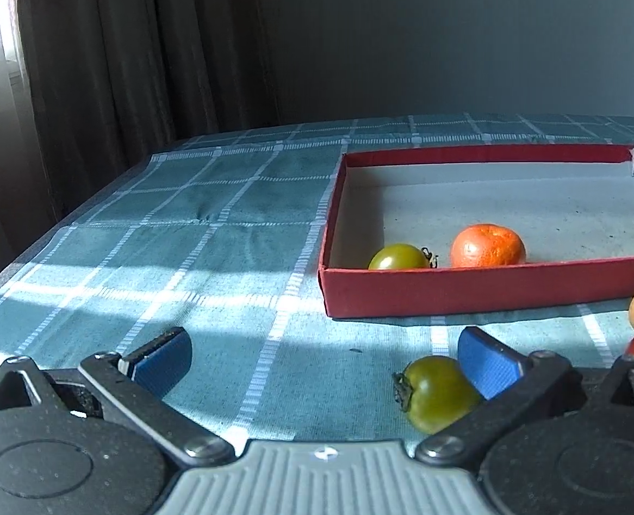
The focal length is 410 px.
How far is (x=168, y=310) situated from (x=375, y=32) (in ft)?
3.595

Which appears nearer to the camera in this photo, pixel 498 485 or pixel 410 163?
pixel 498 485

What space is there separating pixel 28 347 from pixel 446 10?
1178mm

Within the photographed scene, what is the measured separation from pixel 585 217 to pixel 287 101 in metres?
1.161

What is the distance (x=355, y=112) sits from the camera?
1.218 metres

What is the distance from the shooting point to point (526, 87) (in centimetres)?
96.2

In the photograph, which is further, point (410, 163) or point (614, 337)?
point (410, 163)

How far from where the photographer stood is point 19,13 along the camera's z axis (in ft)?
1.574

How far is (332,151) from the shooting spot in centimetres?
48.0

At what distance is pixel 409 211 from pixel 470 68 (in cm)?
92.5

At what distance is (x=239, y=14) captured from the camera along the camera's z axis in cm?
107.7

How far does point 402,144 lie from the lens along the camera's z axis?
0.470 m

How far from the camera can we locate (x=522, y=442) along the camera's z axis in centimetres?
5.8

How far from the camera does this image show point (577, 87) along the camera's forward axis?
0.891 meters

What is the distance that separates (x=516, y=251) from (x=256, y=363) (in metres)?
0.152

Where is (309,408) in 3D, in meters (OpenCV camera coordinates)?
(-0.003, 0.068, 0.173)

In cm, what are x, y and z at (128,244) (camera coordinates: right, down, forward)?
(-16.9, -0.9, 33.5)

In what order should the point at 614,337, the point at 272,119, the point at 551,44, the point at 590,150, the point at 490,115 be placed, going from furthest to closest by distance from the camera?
the point at 272,119 > the point at 551,44 > the point at 490,115 > the point at 590,150 > the point at 614,337

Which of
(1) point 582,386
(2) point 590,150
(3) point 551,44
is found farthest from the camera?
(3) point 551,44

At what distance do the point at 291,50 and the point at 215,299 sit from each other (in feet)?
3.768

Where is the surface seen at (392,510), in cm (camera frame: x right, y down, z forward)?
(1.0, 3.6, 4.9)

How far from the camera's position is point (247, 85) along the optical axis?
1168mm

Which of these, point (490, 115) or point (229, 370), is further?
point (490, 115)
